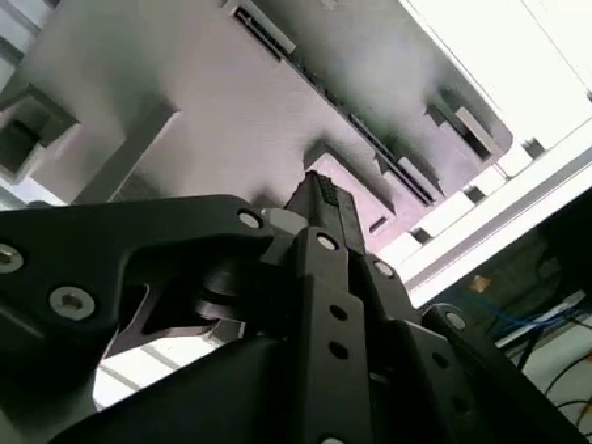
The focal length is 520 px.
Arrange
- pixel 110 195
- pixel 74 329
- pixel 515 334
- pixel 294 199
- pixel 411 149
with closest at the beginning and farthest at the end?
pixel 74 329 < pixel 294 199 < pixel 110 195 < pixel 411 149 < pixel 515 334

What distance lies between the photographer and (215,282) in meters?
0.111

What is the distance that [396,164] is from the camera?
0.872 feet

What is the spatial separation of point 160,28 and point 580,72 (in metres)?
0.214

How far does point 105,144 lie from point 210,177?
0.198ft

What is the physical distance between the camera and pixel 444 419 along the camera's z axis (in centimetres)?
7.9

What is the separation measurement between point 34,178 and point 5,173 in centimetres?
4.5

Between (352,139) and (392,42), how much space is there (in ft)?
0.173

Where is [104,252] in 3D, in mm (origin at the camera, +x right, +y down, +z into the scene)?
(-32, 5, 86)

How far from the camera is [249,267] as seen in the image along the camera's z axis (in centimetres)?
11.3

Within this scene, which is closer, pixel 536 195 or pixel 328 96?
pixel 328 96

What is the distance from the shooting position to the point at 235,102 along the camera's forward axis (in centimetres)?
27.3

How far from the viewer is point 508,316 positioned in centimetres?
139.4

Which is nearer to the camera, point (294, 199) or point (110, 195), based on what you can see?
point (294, 199)

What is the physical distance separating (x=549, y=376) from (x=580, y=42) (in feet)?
4.235

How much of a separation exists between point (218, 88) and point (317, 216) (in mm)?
151

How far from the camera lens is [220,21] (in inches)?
9.99

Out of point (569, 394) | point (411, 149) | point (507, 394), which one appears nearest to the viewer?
point (507, 394)

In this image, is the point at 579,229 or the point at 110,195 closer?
the point at 110,195

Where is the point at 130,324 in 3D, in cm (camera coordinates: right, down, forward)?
(-3.1, 1.9, 9.7)

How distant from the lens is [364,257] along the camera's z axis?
130 mm

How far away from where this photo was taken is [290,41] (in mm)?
234

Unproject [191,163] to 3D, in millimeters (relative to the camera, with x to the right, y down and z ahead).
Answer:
(-58, -33, 290)
